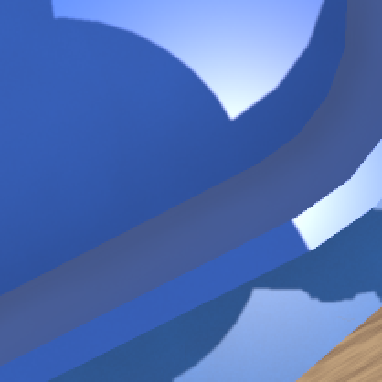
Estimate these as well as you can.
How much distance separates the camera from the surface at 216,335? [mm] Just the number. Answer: 248
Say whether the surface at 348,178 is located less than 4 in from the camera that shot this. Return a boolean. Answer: false
